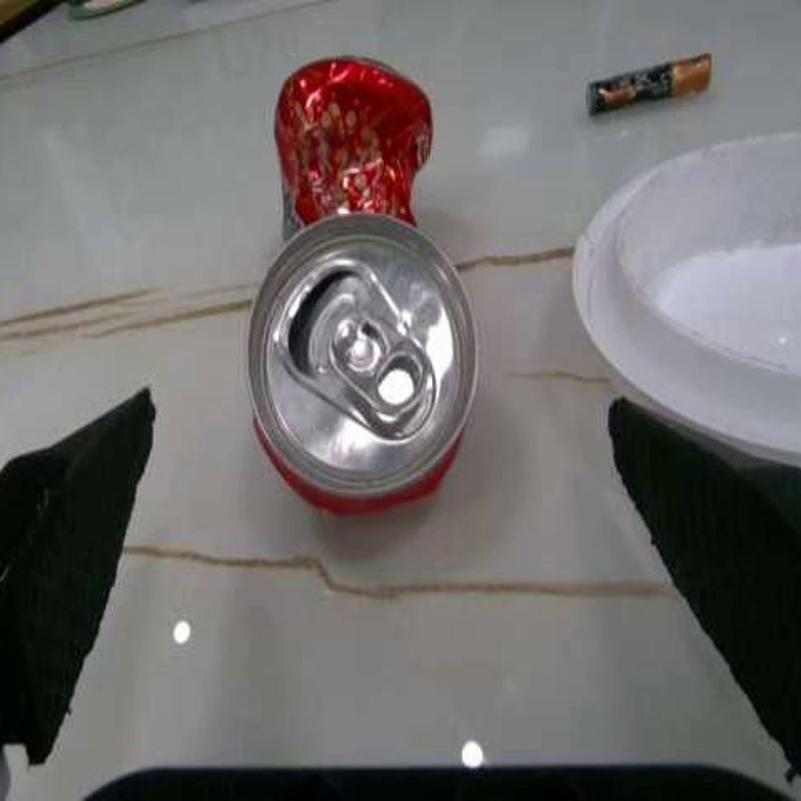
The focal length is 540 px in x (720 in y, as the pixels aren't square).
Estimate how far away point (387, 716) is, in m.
0.109
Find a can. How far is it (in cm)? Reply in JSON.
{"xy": [359, 351], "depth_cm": 12.2}
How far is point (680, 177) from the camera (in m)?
0.151
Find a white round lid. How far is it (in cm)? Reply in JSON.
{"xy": [746, 301], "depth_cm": 14.4}
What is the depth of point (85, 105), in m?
0.410
